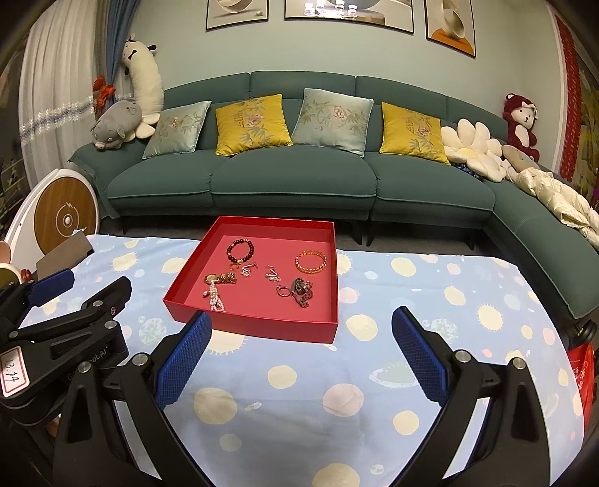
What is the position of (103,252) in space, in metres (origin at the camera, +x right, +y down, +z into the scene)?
(-0.488, 0.023, 0.417)

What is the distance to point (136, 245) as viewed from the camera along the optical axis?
444 mm

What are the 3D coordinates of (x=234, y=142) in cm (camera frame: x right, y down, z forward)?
(-34.9, -53.8, 112.7)

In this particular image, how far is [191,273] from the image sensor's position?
1.173 ft

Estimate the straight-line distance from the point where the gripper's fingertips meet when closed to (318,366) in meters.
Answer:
0.176

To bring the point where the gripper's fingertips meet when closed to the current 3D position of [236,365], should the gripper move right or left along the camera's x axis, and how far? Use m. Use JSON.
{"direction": "left", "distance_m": 0.081}

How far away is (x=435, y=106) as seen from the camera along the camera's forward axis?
47.25 inches

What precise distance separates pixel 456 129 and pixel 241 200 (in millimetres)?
1457

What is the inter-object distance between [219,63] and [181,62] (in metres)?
0.349

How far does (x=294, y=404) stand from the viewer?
0.709 ft

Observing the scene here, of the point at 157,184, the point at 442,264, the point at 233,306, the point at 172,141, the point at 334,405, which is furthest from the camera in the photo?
the point at 172,141

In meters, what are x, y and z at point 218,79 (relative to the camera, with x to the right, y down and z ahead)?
(-0.572, -1.142, 1.242)

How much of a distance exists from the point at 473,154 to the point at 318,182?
1.059 meters

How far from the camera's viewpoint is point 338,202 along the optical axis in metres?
0.923

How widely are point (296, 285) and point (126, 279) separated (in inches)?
10.52

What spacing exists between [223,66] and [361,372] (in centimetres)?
187.0

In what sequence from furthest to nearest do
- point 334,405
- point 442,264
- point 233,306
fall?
point 442,264, point 233,306, point 334,405

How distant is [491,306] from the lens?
1.022 ft

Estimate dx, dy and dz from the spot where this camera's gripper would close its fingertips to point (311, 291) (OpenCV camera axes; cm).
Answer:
(1.8, 4.1, 23.7)

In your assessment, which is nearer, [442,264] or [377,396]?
[377,396]

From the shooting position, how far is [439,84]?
1.183m

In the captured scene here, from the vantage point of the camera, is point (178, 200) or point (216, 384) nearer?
point (216, 384)

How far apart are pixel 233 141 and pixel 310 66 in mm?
800

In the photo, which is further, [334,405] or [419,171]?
[419,171]

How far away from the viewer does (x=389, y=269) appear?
1.338ft

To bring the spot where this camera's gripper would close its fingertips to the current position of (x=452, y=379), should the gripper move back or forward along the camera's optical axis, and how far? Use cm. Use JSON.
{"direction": "back", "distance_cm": 7.2}

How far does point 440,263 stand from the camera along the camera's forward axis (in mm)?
419
